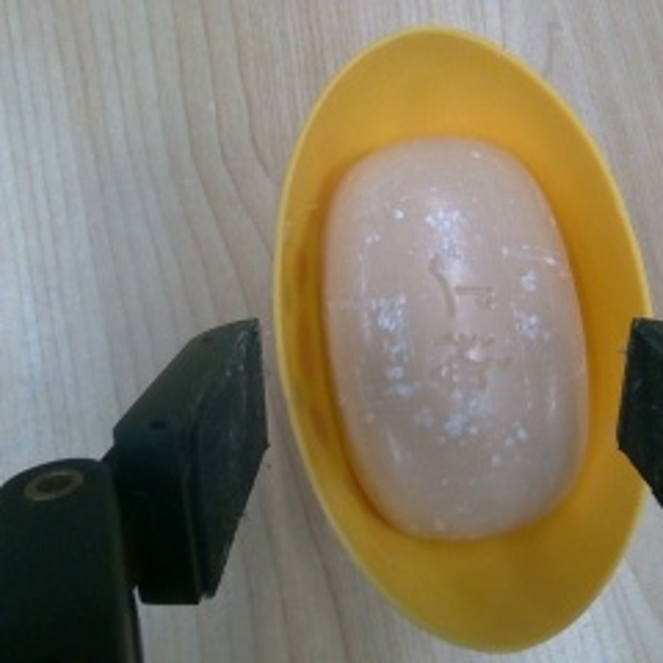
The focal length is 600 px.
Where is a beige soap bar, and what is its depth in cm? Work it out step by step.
Pixel: (451, 310)
Opposite edges: (333, 357), (578, 316)
Size in the image = √((578 − 333)² + (357 − 316)²) = 248 px
Physical size ≈ 4.7 cm
Distance = focal length × physical size / size in the image = 600 × 4.7 / 248 = 11.4 cm
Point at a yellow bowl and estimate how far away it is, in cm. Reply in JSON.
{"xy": [493, 592], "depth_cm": 10.6}
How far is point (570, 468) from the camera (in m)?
0.115
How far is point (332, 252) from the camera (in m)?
0.114
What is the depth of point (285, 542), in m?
0.170
